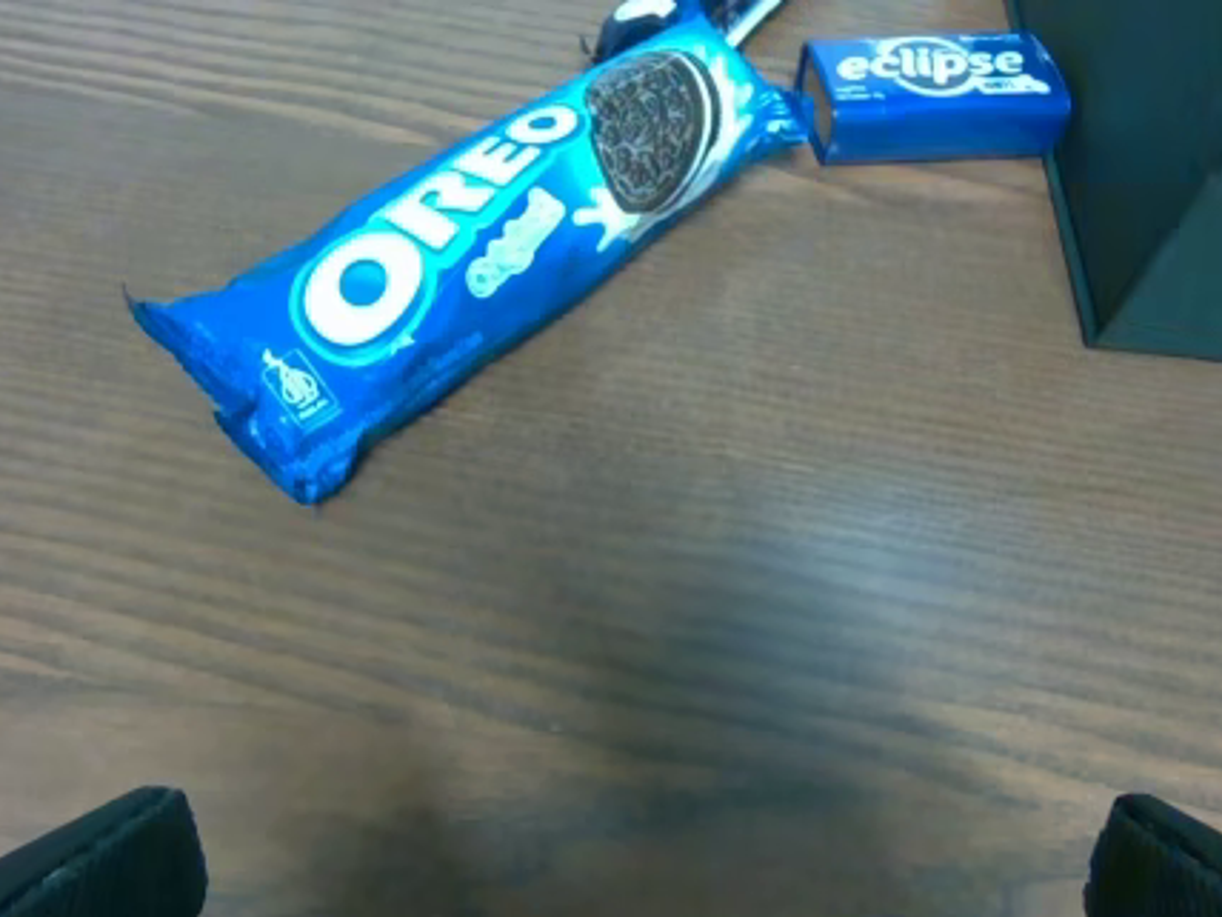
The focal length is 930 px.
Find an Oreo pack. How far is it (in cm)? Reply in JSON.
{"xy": [463, 261], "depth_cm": 21.2}
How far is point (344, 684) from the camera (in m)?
0.195
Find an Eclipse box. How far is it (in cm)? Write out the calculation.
Position in the image: (937, 95)
Endpoints: (809, 102), (1069, 92)
Size in the image = √((1069 - 809)² + (102 - 92)²) = 260 px
Physical size ≈ 8.0 cm
Depth = focal length × physical size / size in the image = 930 × 8.0 / 260 = 28.6 cm
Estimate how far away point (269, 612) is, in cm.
20.2
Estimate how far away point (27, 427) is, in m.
0.223
